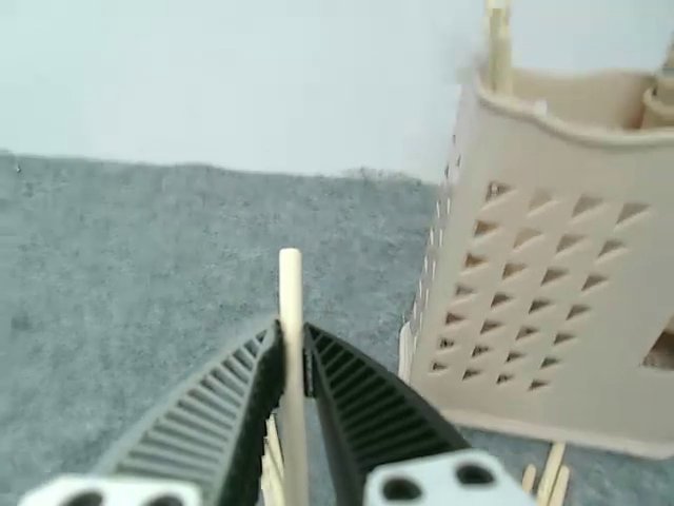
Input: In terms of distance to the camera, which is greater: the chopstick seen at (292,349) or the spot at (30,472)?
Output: spot at (30,472)
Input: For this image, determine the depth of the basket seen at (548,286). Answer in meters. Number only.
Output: 0.187
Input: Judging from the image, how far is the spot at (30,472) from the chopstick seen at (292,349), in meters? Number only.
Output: 0.164
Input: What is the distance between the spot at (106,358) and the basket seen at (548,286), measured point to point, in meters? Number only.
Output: 0.224
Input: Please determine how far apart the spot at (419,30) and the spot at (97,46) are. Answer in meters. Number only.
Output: 0.246
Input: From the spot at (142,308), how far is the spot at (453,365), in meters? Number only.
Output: 0.185
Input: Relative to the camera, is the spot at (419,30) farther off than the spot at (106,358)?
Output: yep
